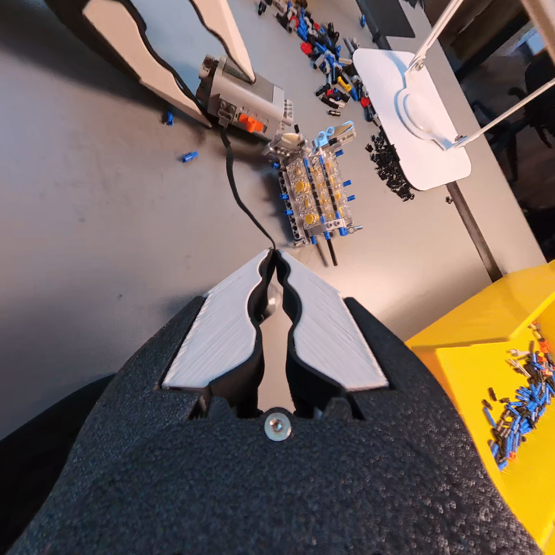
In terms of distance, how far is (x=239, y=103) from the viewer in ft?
0.67

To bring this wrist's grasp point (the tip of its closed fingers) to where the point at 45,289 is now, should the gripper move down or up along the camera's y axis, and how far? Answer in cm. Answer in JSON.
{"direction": "down", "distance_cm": 2.3}

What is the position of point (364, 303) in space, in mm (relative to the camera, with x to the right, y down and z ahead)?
(96, 29, 258)

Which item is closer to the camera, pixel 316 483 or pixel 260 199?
pixel 316 483

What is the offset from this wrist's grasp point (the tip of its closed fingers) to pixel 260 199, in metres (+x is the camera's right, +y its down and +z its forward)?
(-0.018, -0.065, 0.084)

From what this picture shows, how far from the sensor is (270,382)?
20.5 cm

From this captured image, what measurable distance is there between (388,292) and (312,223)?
0.13 meters

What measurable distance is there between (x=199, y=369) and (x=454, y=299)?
35.7cm

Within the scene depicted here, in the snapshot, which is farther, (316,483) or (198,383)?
(198,383)

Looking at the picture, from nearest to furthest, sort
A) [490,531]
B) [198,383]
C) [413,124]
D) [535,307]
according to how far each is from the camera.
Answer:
[490,531] < [198,383] < [535,307] < [413,124]

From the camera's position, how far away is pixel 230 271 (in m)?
0.21

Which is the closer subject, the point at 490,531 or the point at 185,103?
the point at 490,531

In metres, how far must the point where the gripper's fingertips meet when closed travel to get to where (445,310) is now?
0.27

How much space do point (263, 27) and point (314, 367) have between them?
0.40m

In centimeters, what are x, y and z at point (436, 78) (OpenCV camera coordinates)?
(27.5, -34.5, 40.4)

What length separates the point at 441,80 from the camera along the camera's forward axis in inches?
16.14

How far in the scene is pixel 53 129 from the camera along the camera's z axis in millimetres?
182

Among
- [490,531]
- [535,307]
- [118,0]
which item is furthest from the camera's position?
[535,307]

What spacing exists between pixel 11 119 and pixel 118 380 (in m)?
0.24

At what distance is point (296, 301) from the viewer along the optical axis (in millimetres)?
98

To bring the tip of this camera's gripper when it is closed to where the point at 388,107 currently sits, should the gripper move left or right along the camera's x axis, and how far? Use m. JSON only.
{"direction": "right", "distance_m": 0.159}

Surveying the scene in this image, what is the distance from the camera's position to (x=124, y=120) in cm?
20.3

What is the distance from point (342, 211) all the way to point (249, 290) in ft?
0.55

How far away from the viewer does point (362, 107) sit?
0.32 m

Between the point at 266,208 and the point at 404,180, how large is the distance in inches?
8.45

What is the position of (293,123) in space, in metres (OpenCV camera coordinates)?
(0.019, -0.180, 0.272)

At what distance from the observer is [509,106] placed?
2.00 meters
